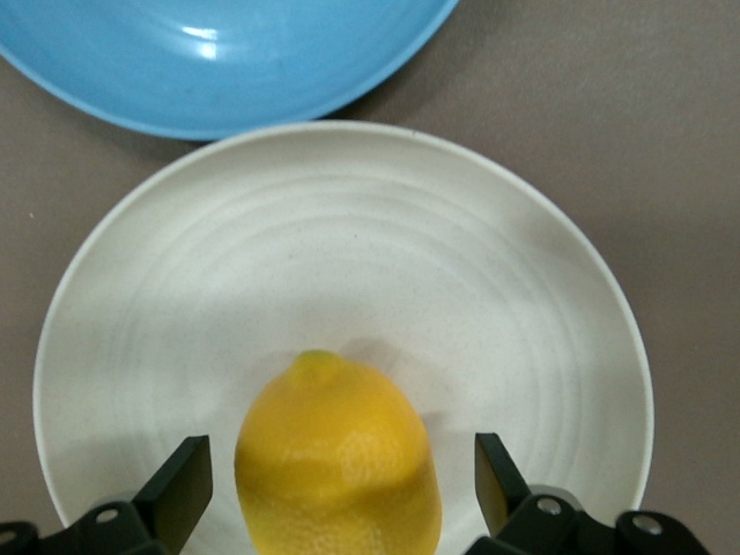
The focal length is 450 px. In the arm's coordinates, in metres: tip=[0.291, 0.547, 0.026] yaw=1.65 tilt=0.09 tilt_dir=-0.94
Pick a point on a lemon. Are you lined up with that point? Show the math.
Lemon: at (338, 463)
Going straight down, the gripper lands at: (343, 442)
Gap right in the picture ~ 0.003 m
Gap up in the picture ~ 0.011 m, ignoring height (the point only appears below the landing spot because of the viewpoint)
Picture right, in the arm's axes = (cos(yaw), sin(yaw)) = (cos(1.65), sin(1.65)) = (-0.079, 0.997)
Picture up, in the arm's axes = (-sin(yaw), cos(yaw)) = (-0.997, -0.079)
Move = gap right * picture right + gap up * picture up = 0.003 * (-0.079, 0.997) + 0.011 * (-0.997, -0.079) = (-0.011, 0.002) m
Target = tip + move = (0.291, 0.547) + (-0.011, 0.002) = (0.280, 0.549) m
Length of the move = sqrt((-0.011)**2 + 0.002**2) = 0.011 m
Lined up (within 0.02 m)? 0.011 < 0.02, so yes
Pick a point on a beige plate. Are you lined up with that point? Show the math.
Beige plate: at (347, 265)
Going straight down, the gripper lands at: (343, 442)
Gap right in the picture ~ 0.001 m
Gap up in the picture ~ 0.063 m
Picture right, in the arm's axes = (cos(yaw), sin(yaw)) = (cos(1.65), sin(1.65)) = (-0.079, 0.997)
Picture up, in the arm's axes = (-sin(yaw), cos(yaw)) = (-0.997, -0.079)
Move = gap right * picture right + gap up * picture up = 0.001 * (-0.079, 0.997) + 0.063 * (-0.997, -0.079) = (-0.063, -0.004) m
Target = tip + move = (0.291, 0.547) + (-0.063, -0.004) = (0.228, 0.543) m
Length of the move = sqrt((-0.063)**2 + (-0.004)**2) = 0.063 m
Lined up (within 0.02 m)? 0.063 >= 0.02, so no
